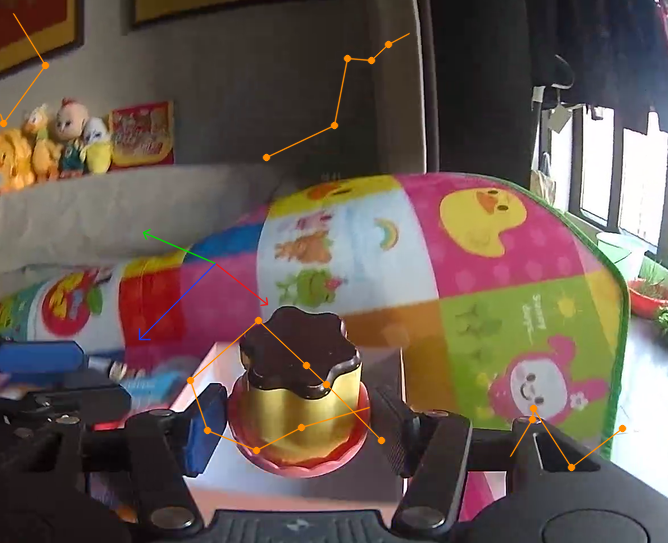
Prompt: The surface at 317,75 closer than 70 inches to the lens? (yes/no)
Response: Yes

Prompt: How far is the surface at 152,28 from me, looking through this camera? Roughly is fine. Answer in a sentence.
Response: Measured from the camera, the surface at 152,28 is 46 inches away.

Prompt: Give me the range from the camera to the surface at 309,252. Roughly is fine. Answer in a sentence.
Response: In camera coordinates, the surface at 309,252 has a depth of 20 inches.

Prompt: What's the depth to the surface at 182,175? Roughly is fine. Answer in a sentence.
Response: The range from the camera to the surface at 182,175 is 44 inches.

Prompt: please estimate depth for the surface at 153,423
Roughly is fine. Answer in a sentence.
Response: The camera is separated from the surface at 153,423 by 3 inches.

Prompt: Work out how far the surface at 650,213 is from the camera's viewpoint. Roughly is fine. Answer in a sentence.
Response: From the viewpoint of this photo, the surface at 650,213 is 88 inches away.

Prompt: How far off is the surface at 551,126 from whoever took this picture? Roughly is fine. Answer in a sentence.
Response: Judging by eye, the surface at 551,126 is 50 inches from the camera.

